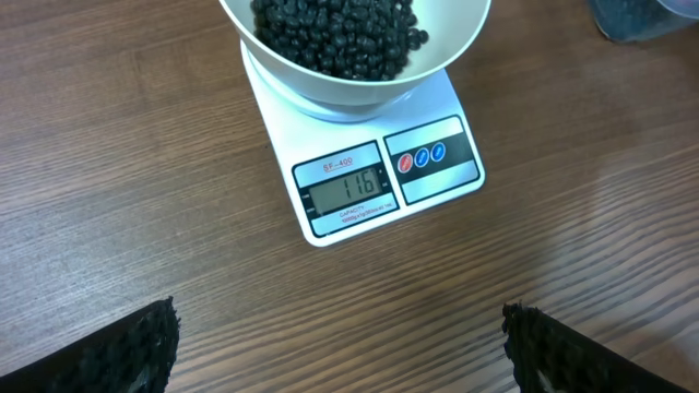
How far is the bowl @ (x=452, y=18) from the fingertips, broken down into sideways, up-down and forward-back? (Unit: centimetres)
7.0 to the right; 7.6 up; 20.1 forward
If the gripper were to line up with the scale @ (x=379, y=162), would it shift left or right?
right
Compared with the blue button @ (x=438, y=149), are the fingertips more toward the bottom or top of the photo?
bottom
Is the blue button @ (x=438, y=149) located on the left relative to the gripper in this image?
no
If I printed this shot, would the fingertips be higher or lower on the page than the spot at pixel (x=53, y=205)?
lower
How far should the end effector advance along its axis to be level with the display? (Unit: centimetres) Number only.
16.8
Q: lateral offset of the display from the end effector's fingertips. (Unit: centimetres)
0.2 to the right
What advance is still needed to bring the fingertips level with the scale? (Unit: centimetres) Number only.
18.1
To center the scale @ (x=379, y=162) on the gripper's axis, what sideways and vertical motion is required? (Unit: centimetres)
2.2 to the right; 2.2 down
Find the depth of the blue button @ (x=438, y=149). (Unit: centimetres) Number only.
27.7
